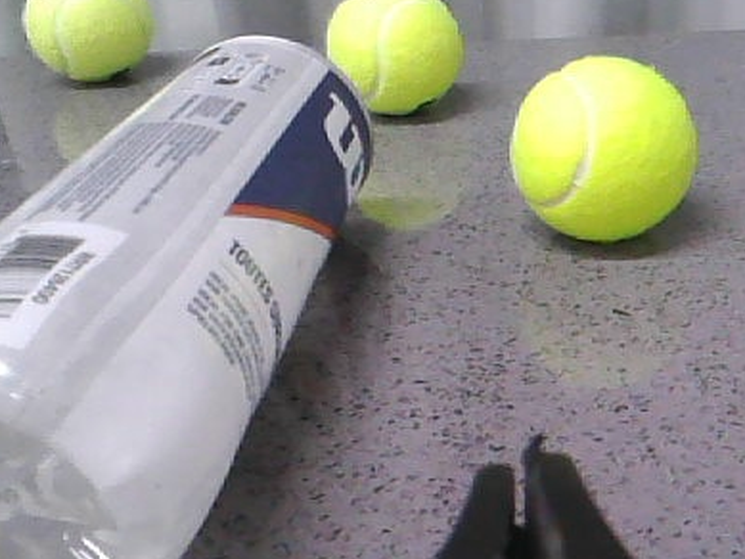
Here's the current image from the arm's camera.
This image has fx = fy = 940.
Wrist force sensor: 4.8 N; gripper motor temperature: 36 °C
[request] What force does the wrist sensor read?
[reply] The wrist force sensor reads 4.8 N.
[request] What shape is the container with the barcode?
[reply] It is a cylinder.
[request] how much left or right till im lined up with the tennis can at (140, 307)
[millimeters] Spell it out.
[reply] Left seventy-eight millimetres
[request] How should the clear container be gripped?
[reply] gently, so the plastic isn't crushed
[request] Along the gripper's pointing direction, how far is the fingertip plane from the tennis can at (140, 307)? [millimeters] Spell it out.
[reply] Seventy-seven millimetres
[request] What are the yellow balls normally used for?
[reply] playing tennis
